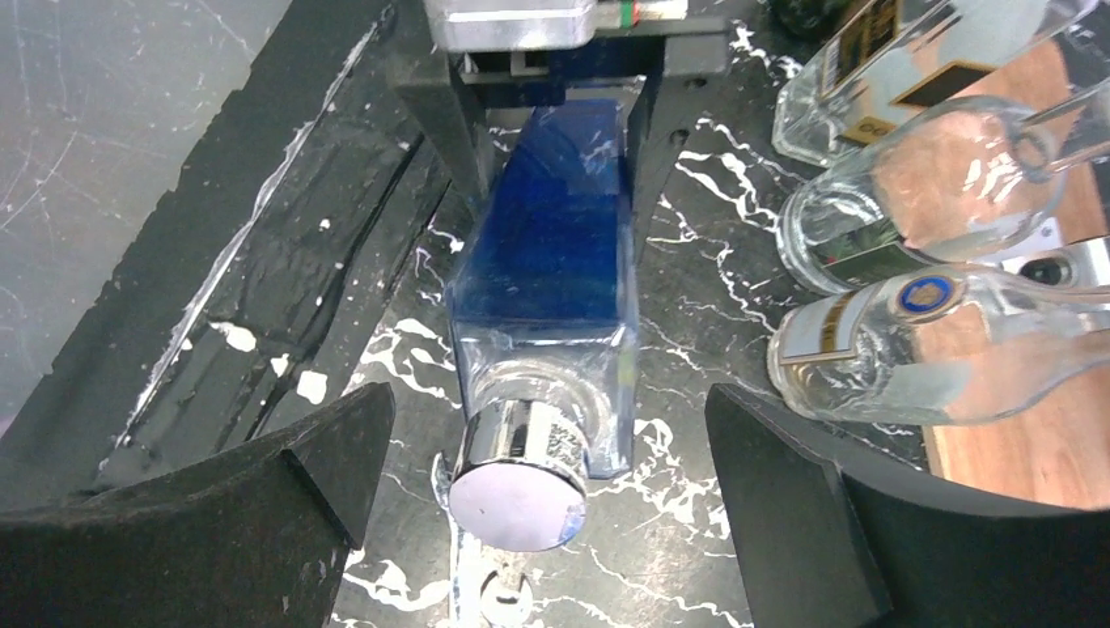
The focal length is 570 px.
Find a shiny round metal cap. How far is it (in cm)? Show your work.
Location: (519, 487)
Edge pixels: (515, 551), (520, 401)
Span in pixels = √((520 - 515)² + (551 - 401)²) = 150 px
Physical span ≈ 4.0 cm
Distance from the camera = focal length · physical span / span in pixels = 570 · 4.0 / 150 = 15.2 cm
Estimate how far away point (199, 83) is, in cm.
37.3
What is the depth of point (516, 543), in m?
0.150
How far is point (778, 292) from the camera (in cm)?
43.4
